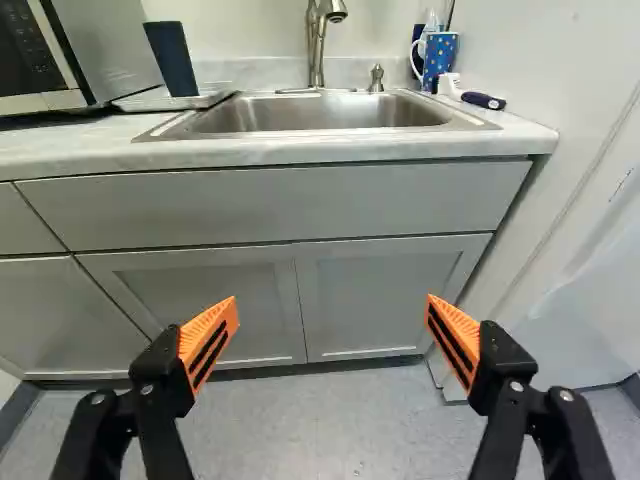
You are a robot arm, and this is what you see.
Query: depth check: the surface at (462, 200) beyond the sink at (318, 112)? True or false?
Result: false
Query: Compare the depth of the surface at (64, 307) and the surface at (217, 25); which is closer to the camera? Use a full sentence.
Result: Depth-wise, of the surface at (64, 307) and the surface at (217, 25), the nearer is the surface at (64, 307).
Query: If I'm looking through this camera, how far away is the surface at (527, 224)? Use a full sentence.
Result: Seen from the camera, the surface at (527, 224) lies at a depth of 48 centimetres.
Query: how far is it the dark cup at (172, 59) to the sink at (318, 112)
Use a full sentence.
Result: The segment joining the dark cup at (172, 59) and the sink at (318, 112) has a length of 40 centimetres.
